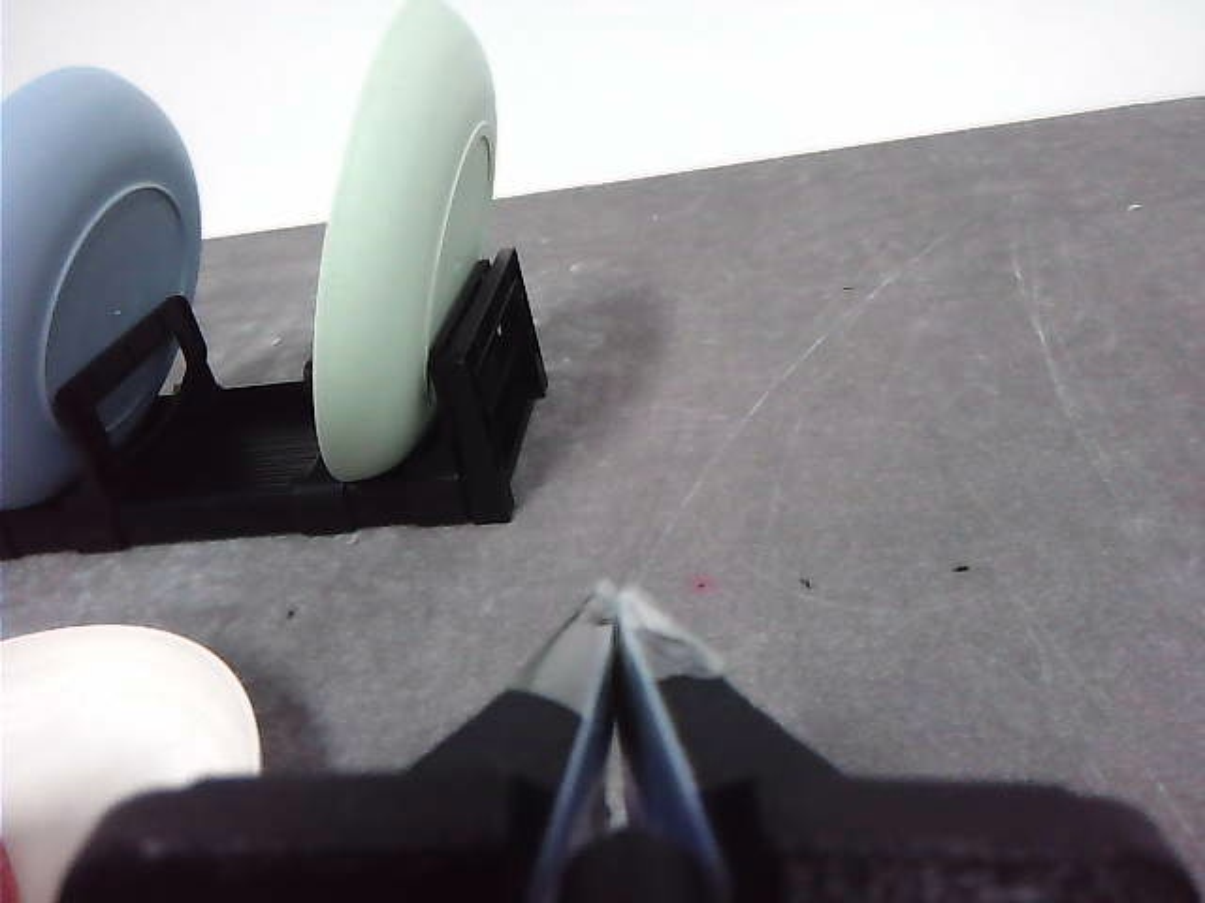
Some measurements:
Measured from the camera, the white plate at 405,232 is 0.28 m away.
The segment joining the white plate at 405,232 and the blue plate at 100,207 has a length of 0.15 m.
